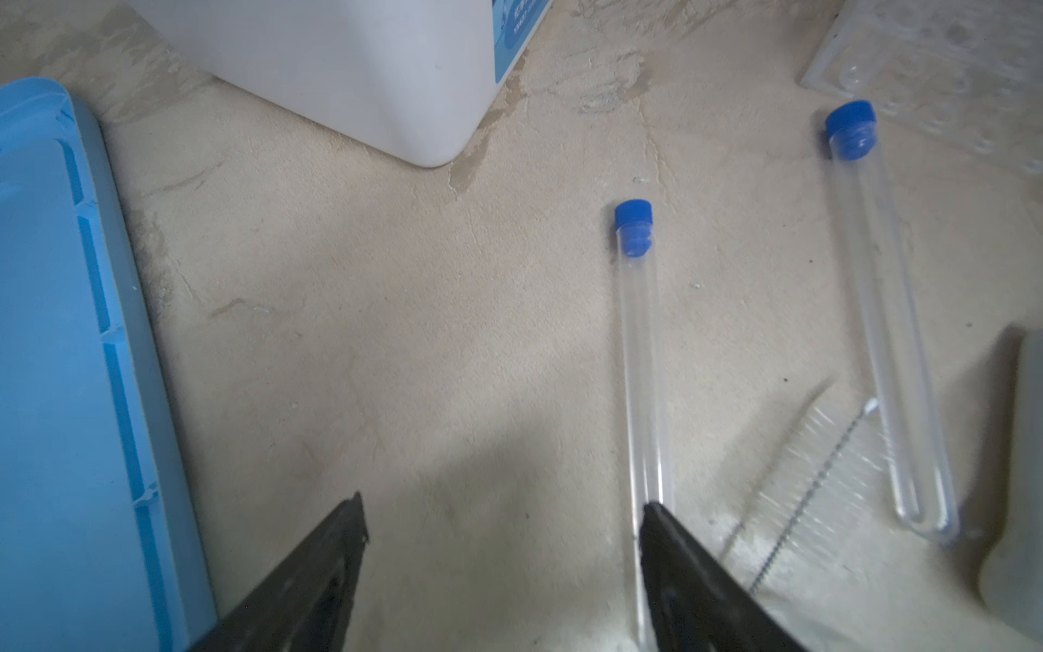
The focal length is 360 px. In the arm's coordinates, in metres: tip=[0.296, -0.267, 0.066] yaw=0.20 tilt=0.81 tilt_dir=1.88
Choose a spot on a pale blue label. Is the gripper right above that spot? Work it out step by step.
Pale blue label: pixel (512, 32)
Where the gripper would land: (512, 500)
Offset right in the picture: about 0.006 m
Offset up in the picture: about 0.186 m
Picture right, in the arm's axes = (cos(yaw), sin(yaw)) = (cos(0.20), sin(0.20)) = (0.980, 0.199)
Picture up, in the arm's axes = (-sin(yaw), cos(yaw)) = (-0.199, 0.980)
Move = offset right * picture right + offset up * picture up = 0.006 * (0.980, 0.199) + 0.186 * (-0.199, 0.980) = (-0.031, 0.183) m
Goal = tip + move = (0.296, -0.267) + (-0.031, 0.183) = (0.265, -0.084) m
Length of the move = sqrt((-0.031)^2 + 0.183^2) = 0.186 m
Lined up (within 0.02 m)? 0.186 >= 0.02, so no
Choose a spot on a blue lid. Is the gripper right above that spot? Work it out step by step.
Blue lid: pixel (853, 120)
Where the gripper would land: (512, 500)
Offset right in the picture: about 0.151 m
Offset up in the picture: about 0.142 m
Picture right, in the arm's axes = (cos(yaw), sin(yaw)) = (cos(0.20), sin(0.20)) = (0.980, 0.199)
Picture up, in the arm's axes = (-sin(yaw), cos(yaw)) = (-0.199, 0.980)
Move = offset right * picture right + offset up * picture up = 0.151 * (0.980, 0.199) + 0.142 * (-0.199, 0.980) = (0.120, 0.169) m
Goal = tip + move = (0.296, -0.267) + (0.120, 0.169) = (0.416, -0.098) m
Length of the move = sqrt(0.120^2 + 0.169^2) = 0.207 m
Lined up (within 0.02 m)? 0.207 >= 0.02, so no
